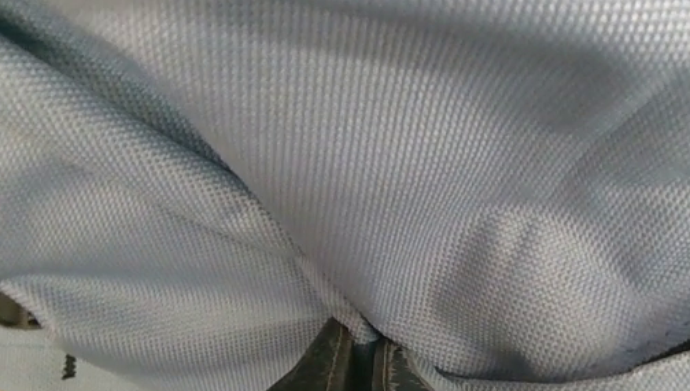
Determine the distance from the surface at (290, 22) to the surface at (36, 243). Measured point to point, the surface at (290, 22) and the surface at (36, 243) are 8.8 cm apart.
Give me the range from the camera to the surface at (286, 292). The z-distance from the camera to the surface at (286, 292) is 14.0 cm.
Next, the distance between the surface at (8, 349) and the surface at (168, 280). Taking depth into account, the surface at (8, 349) and the surface at (168, 280) are 7.2 cm apart.
Now find how far the surface at (457, 2) is from the surface at (494, 255). The estimated distance from the surface at (457, 2) to the surface at (494, 255) is 5.4 cm.
What is the distance between the camera and the surface at (36, 243)? Measured from the camera, the surface at (36, 243) is 14.4 cm away.
what depth is the surface at (290, 22) at As far as I can tell, the surface at (290, 22) is 9.6 cm from the camera.
Determine whether the surface at (8, 349) is positioned at a distance of less than 40 cm from the camera. yes
Could you estimate how far the surface at (457, 2) is from the camera? From the viewpoint of this photo, the surface at (457, 2) is 8.4 cm away.
